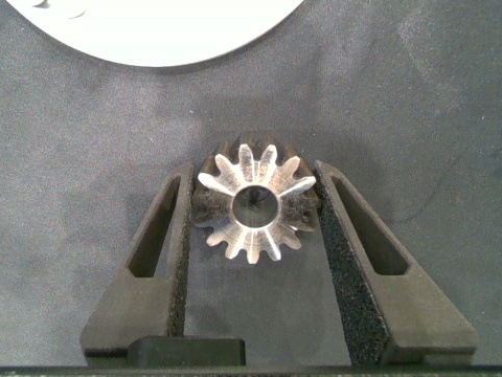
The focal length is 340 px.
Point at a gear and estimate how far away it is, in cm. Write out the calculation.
Pixel: (266, 218)
Endpoints: (198, 201), (315, 204)
Size in pixels = √((315 - 198)² + (204 - 201)²) = 117 px
Physical size ≈ 3.9 cm
Depth = focal length × physical size / size in pixels = 340 × 3.9 / 117 = 11.3 cm
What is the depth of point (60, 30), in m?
0.115
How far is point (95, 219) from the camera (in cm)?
14.5
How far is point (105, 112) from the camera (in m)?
0.129
